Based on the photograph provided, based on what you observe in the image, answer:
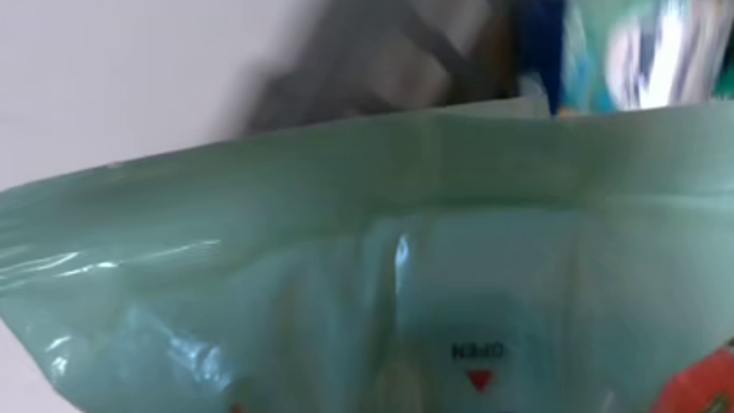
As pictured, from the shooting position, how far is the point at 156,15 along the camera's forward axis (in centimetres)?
31.1

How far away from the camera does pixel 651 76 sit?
232mm

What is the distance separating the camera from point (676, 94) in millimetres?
232

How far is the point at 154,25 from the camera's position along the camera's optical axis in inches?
12.26

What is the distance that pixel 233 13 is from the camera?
30.9cm

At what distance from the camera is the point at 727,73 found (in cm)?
24.8

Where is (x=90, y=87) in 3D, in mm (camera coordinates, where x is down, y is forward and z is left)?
(-63, 311, 146)

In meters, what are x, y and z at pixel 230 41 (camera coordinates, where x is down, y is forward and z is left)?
(-0.088, 0.311, 0.073)

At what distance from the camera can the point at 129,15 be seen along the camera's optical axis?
0.308 metres

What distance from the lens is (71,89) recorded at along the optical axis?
1.014 ft

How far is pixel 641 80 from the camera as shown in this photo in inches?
9.13
